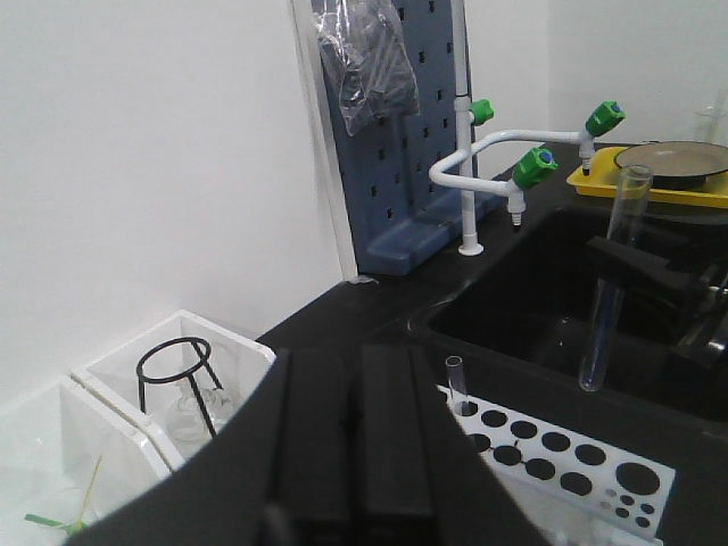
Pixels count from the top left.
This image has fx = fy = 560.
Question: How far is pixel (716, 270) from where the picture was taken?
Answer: 341mm.

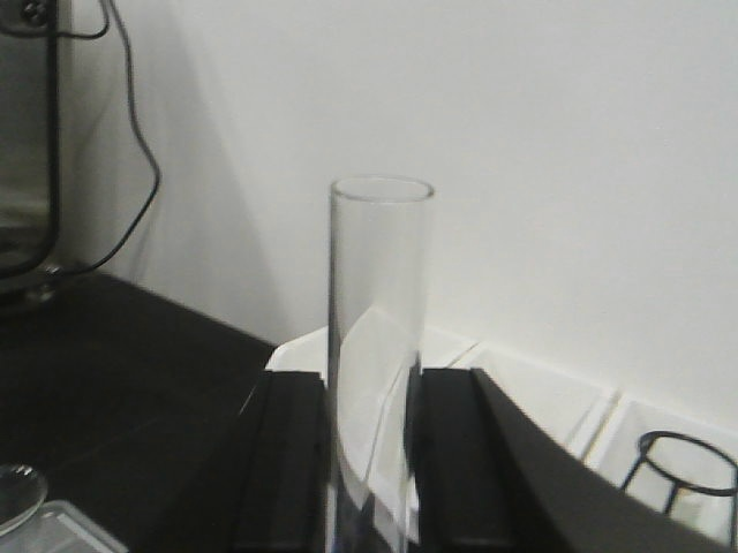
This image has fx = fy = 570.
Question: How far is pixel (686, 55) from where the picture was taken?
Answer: 536mm.

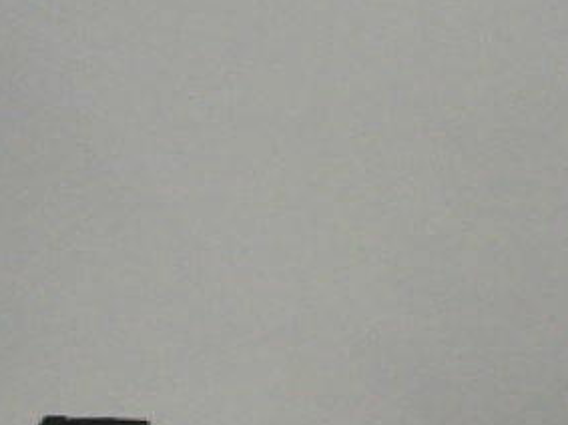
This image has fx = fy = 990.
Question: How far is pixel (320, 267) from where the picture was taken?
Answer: 678mm.

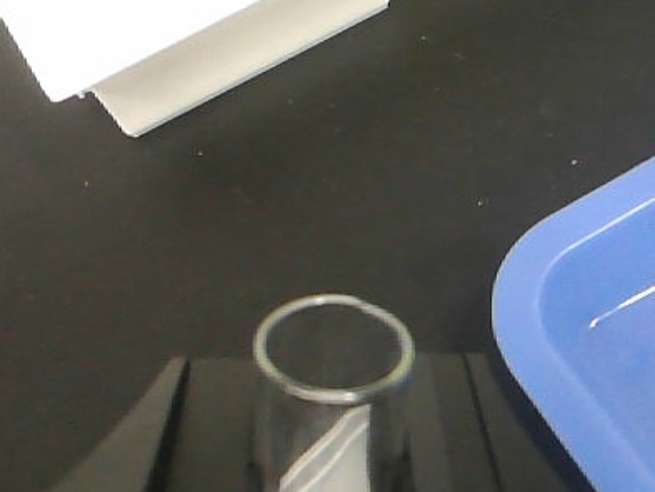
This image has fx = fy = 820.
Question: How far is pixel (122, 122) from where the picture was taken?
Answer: 338mm.

